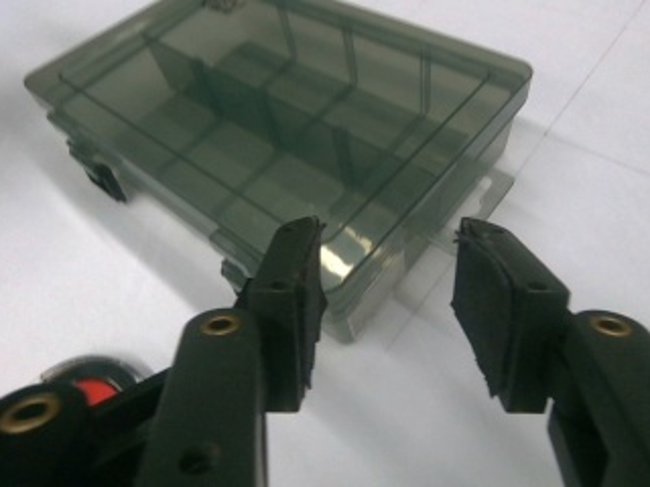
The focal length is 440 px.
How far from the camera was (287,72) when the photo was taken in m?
0.272

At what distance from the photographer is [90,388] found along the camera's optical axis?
175mm

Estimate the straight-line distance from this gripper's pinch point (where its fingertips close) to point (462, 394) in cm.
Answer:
7.4

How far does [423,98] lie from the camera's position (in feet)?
0.737

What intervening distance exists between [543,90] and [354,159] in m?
0.121

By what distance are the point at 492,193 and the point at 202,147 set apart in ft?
0.527

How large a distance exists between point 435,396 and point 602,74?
0.648 ft

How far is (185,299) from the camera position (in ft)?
0.655

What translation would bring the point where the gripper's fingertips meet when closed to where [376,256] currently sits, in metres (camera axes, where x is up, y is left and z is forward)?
(0.002, -0.001, 0.033)

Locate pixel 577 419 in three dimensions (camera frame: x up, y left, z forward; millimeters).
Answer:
(-27, -39, 65)

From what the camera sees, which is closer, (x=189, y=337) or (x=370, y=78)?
(x=189, y=337)

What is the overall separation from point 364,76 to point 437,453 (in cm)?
19.2

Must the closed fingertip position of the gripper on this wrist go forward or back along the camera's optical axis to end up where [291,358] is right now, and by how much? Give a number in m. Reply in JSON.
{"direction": "back", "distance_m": 0.034}

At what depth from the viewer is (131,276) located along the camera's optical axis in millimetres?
211

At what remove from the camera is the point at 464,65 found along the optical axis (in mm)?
192

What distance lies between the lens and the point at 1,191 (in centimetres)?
25.9

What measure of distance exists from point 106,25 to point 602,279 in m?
0.371

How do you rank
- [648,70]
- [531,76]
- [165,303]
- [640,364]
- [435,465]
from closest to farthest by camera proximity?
[640,364] < [435,465] < [531,76] < [165,303] < [648,70]

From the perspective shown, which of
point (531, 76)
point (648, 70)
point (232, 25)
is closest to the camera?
point (531, 76)

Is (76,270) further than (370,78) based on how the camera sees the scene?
No

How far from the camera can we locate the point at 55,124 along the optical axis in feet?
0.713

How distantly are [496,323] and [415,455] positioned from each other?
0.294ft

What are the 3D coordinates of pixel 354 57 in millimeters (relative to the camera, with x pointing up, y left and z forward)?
(101, -16, 239)

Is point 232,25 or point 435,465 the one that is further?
point 232,25

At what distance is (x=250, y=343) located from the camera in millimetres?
68

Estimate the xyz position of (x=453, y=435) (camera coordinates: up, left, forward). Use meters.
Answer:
(-0.067, -0.045, 0.151)

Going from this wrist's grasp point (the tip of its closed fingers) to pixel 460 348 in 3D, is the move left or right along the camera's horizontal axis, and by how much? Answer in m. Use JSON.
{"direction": "right", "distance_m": 0.035}
